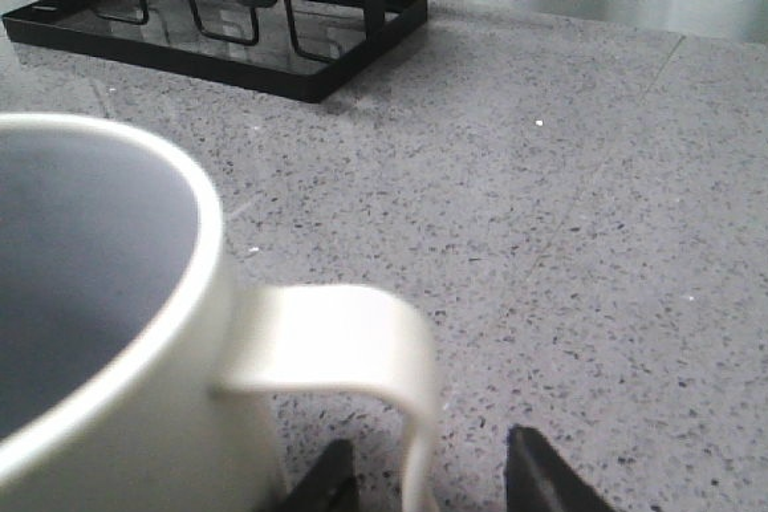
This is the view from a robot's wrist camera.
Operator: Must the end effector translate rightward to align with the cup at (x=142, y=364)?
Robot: no
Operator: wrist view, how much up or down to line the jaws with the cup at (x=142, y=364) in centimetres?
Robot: up by 4.7 centimeters
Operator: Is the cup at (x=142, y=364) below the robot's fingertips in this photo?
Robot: no
